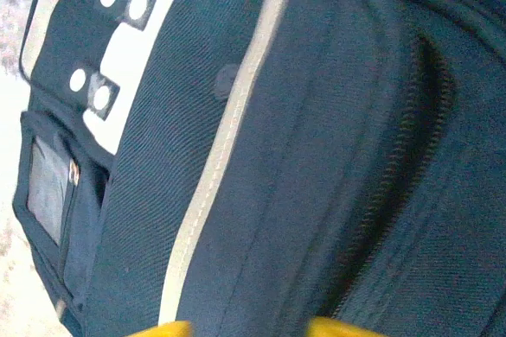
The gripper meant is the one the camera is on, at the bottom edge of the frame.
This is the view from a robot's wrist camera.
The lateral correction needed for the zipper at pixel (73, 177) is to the left.
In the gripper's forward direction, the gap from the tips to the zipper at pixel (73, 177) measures 16.3 centimetres.
